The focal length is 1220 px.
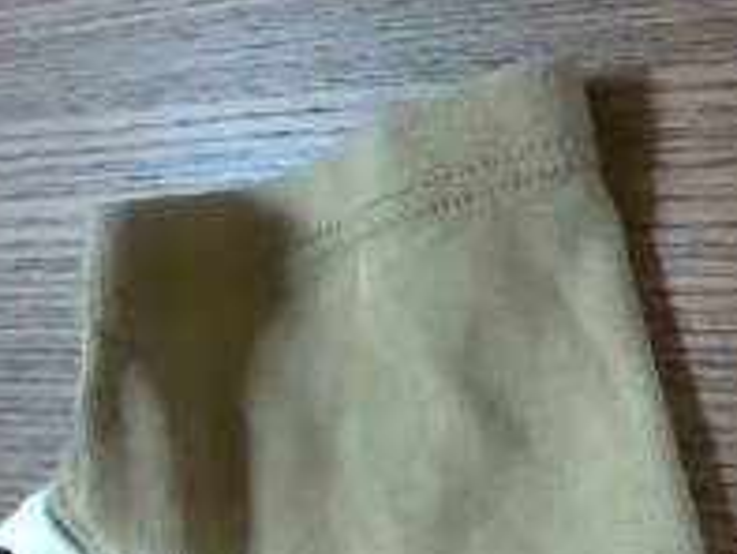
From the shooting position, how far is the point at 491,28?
0.504 feet

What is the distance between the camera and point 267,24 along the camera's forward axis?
0.17 metres

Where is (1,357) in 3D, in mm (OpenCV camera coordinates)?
(-54, 12, 201)

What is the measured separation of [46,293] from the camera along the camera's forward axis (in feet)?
0.65

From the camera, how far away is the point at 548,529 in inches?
5.65

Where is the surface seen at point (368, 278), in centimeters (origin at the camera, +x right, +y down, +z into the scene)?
(0.1, 0.0, 16.0)

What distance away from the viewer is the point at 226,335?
6.61 inches

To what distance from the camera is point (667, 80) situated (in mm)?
139

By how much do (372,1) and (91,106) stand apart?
5.2 cm

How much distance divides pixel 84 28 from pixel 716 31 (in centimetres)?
10.4

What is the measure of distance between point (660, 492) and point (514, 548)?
20mm

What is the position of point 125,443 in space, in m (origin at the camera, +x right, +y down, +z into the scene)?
(-0.030, 0.021, 0.165)

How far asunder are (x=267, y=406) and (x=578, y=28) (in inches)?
2.56

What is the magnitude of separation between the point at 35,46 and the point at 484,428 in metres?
0.10

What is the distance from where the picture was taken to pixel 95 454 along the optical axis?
16.7cm

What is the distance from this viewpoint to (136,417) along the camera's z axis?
16.5 cm

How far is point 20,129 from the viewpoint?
0.667 feet

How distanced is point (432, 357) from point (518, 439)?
16mm
